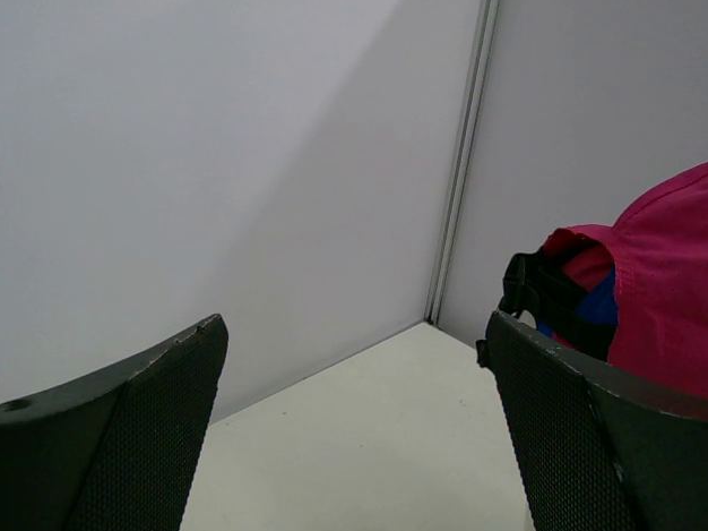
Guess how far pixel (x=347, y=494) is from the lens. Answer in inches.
23.2
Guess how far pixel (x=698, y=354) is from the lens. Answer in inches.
7.3
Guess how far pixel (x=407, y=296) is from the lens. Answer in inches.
39.0
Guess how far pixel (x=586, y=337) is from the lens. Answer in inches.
8.5
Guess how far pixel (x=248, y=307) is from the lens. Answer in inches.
26.4
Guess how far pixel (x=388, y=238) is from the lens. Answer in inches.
34.1
